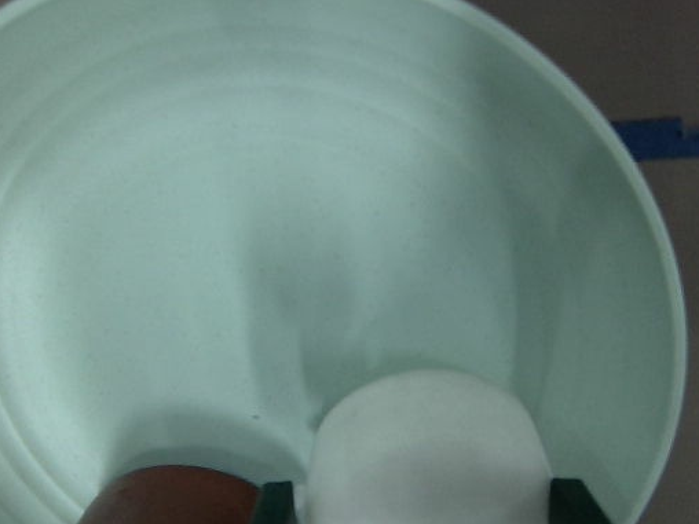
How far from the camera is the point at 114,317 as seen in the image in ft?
0.565

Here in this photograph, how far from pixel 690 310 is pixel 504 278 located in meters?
0.052

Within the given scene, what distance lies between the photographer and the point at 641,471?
155 millimetres

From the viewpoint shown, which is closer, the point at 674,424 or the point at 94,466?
the point at 674,424

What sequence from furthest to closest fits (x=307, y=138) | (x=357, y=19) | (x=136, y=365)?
(x=136, y=365) > (x=307, y=138) > (x=357, y=19)

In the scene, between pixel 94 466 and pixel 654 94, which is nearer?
pixel 654 94

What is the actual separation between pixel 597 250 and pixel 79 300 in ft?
0.433

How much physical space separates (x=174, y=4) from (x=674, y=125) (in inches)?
4.59

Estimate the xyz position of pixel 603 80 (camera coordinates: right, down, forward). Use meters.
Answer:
(0.060, -0.043, 0.150)

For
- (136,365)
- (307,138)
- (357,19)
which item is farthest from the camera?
(136,365)

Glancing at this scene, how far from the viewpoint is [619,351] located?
0.153 metres

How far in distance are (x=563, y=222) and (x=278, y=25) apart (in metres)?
0.077

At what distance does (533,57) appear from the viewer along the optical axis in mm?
122

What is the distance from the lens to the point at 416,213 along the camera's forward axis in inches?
6.22

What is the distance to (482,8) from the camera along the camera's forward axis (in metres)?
0.147

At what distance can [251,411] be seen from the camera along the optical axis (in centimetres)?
17.9

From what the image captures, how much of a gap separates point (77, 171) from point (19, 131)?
0.049ft

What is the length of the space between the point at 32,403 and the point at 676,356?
0.167 m

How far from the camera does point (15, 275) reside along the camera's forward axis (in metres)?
0.167

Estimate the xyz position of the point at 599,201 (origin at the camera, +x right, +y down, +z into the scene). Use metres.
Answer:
(0.055, -0.013, 0.138)

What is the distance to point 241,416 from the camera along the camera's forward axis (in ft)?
0.590

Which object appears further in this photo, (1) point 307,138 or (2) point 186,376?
(2) point 186,376

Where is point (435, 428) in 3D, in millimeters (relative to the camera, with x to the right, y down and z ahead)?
(20, 40, 149)
